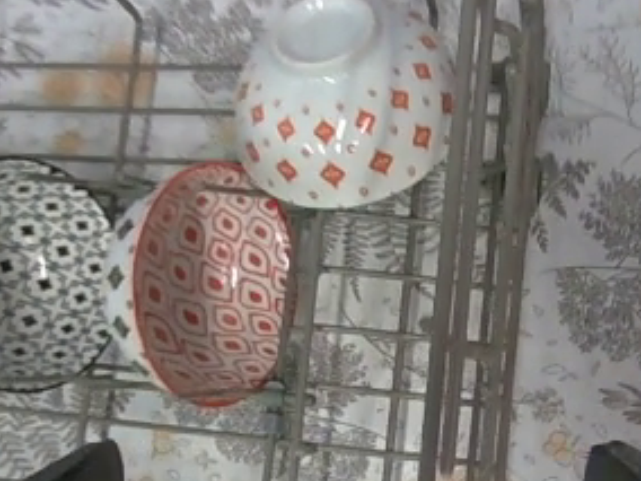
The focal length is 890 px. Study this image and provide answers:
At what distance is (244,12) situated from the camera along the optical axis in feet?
1.784

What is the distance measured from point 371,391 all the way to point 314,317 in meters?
0.051

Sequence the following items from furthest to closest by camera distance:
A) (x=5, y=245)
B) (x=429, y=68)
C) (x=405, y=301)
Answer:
(x=405, y=301)
(x=5, y=245)
(x=429, y=68)

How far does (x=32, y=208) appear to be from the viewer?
45.7 cm

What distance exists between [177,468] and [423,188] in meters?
0.208

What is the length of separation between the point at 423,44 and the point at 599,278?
15.4 cm

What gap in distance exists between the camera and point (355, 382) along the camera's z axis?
1.576ft

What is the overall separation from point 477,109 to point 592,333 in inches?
8.62

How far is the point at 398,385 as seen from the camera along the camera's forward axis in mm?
475

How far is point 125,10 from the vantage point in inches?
22.26

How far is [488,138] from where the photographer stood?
1.609 ft

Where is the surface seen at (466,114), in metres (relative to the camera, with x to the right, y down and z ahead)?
(0.044, -0.037, 0.269)

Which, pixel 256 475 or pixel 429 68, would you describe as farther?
pixel 256 475

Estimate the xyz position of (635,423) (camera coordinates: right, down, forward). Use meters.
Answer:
(0.161, 0.093, 0.441)

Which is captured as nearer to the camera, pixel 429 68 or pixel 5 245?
pixel 429 68

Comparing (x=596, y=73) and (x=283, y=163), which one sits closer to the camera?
(x=283, y=163)

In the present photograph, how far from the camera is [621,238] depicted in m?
0.462

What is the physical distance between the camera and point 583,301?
0.460 meters

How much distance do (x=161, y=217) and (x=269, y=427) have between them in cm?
13.6

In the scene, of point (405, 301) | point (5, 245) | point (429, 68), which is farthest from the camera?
point (405, 301)

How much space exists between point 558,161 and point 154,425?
257mm

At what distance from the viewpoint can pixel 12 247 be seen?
0.450 meters

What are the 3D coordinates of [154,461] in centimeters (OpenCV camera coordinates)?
(-9.3, 12.6, 50.0)
